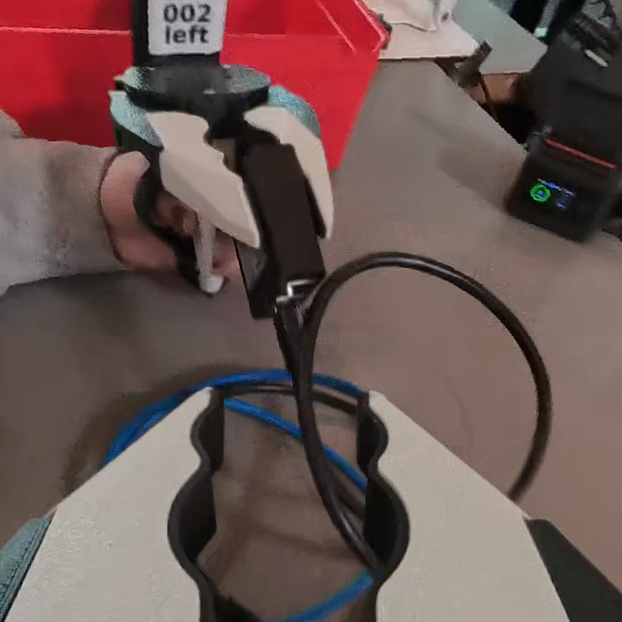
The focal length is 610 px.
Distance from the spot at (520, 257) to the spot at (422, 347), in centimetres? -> Around 14.3 centimetres.
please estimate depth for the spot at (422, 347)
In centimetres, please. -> I'd estimate 40.3 centimetres.
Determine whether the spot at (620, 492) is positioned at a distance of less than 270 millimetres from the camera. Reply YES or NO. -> NO
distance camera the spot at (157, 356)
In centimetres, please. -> Close to 35.8 centimetres.
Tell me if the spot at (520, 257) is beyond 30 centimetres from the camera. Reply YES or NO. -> YES
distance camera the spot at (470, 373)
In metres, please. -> About 0.392 metres.
